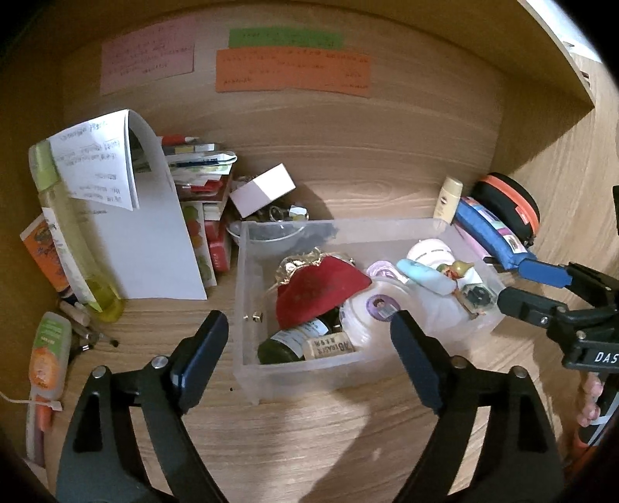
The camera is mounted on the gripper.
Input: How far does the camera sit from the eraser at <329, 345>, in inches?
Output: Looks like 6.3 in.
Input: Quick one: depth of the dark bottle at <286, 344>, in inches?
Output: About 6.3 in.
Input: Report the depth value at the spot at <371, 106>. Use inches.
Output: It's 11.0 in away.
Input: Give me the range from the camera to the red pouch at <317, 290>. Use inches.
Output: The red pouch at <317, 290> sits about 7.6 in away.
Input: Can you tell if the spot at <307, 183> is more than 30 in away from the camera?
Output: no
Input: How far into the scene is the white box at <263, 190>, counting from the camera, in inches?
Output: 10.1 in.
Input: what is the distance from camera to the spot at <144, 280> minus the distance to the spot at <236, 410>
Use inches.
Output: It's 2.6 in farther away.
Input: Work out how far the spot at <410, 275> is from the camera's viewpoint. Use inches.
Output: It's roughly 8.1 in from the lens.
